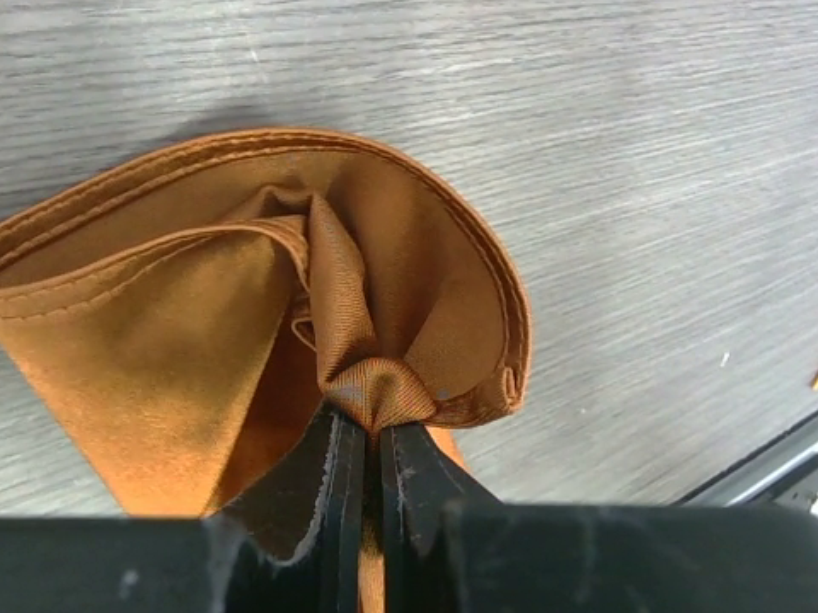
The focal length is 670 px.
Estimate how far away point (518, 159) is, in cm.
20.0
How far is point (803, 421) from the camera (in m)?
0.463
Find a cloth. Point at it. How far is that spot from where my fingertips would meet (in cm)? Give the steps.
Where the fingertips would meet: at (368, 402), depth ≈ 14.9 cm
Cloth: at (232, 281), depth ≈ 13.5 cm
Ahead = object depth - fingertip depth = 13.5 - 14.9 = -1.4 cm
Right of the fingertips ≈ -2.7 cm
Down from the fingertips ≈ -2.6 cm
Distance = √(ahead² + right² + down²) = √((-1.4)² + (-2.7)² + (-2.6)²) = 4.0 cm
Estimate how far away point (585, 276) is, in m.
0.245
